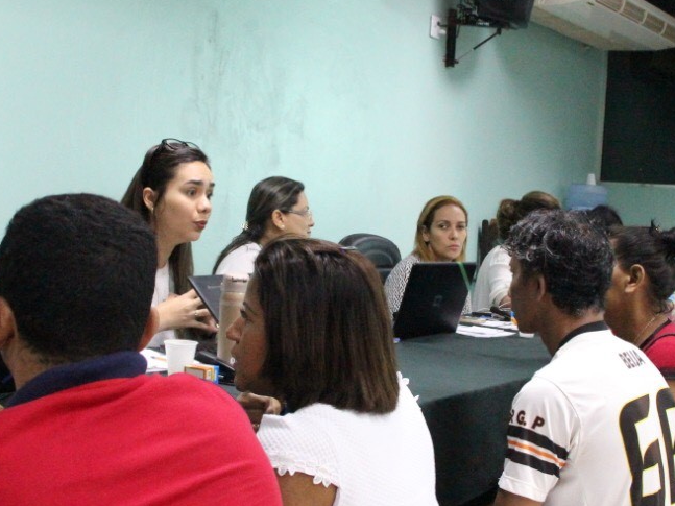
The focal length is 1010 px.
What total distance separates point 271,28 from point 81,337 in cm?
354

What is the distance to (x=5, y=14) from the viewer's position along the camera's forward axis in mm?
3338

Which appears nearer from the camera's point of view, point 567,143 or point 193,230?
point 193,230

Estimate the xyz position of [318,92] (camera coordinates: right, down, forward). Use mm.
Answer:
(-89, -747, 4716)

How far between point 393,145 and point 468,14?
88 centimetres

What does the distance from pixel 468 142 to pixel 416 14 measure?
0.94 meters

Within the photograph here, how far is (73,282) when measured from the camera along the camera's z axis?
3.42 feet

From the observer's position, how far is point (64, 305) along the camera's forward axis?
1.04m

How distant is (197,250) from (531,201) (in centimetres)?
160

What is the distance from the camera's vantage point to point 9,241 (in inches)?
42.0

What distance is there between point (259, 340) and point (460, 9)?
4479 millimetres

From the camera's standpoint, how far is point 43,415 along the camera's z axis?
95cm

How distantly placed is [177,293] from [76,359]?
6.01 ft

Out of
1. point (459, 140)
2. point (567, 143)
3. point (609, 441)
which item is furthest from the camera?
point (567, 143)

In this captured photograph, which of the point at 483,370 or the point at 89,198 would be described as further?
the point at 483,370

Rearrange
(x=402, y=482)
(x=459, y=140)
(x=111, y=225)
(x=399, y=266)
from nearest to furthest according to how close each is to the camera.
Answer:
(x=111, y=225) < (x=402, y=482) < (x=399, y=266) < (x=459, y=140)

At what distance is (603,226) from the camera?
83.4 inches

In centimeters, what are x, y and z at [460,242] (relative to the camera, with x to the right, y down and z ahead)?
(55, -5, 451)

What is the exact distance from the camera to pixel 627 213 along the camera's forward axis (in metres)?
7.49

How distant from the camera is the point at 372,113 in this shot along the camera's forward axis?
16.7 feet

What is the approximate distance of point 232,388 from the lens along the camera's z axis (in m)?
1.98

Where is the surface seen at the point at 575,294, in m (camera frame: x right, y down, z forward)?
(0.44, 0.08, 1.87)

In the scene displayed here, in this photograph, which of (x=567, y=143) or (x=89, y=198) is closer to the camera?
(x=89, y=198)
